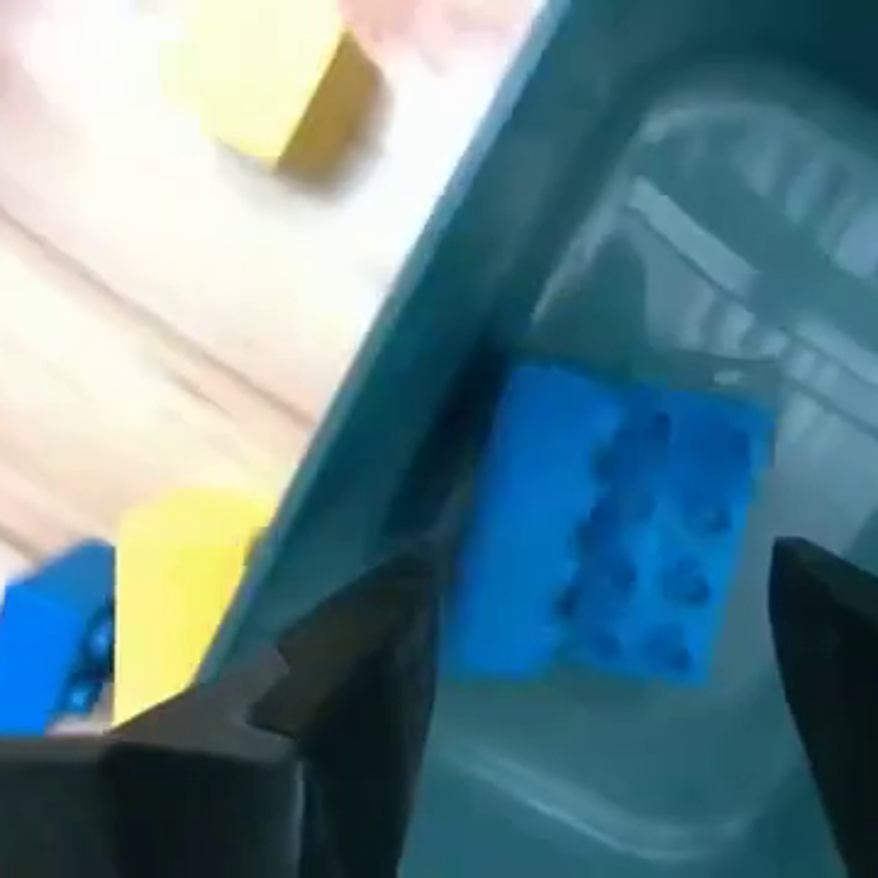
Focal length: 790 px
the blue block at (623, 523) distance from viewpoint = 16.6 centimeters
width across the blue block at (623, 523) = 5.6 centimeters
